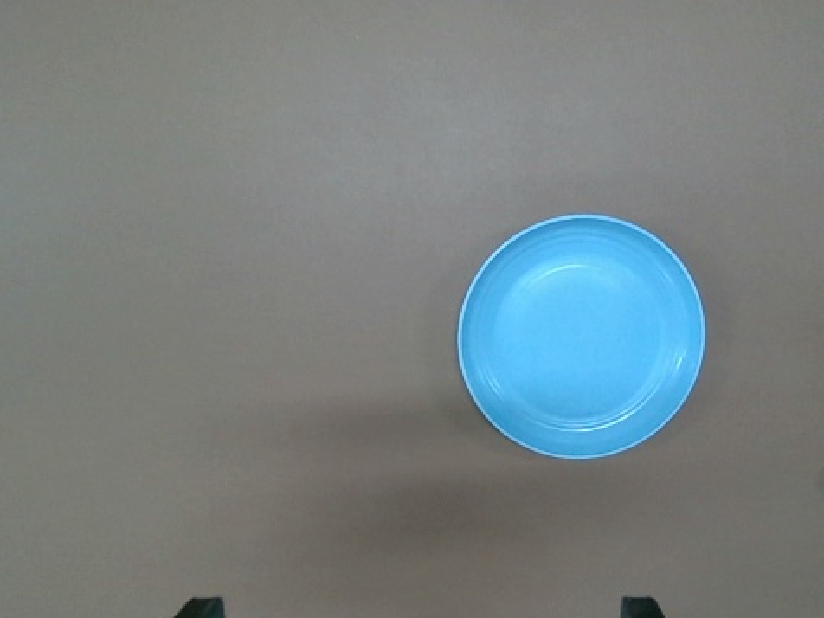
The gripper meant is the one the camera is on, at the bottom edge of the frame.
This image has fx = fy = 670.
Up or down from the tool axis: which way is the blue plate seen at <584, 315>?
Move up.
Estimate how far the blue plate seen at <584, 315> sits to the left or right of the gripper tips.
Roughly 10.5 centimetres right.
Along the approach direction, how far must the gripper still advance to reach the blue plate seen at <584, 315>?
39.4 centimetres from the fingertips.
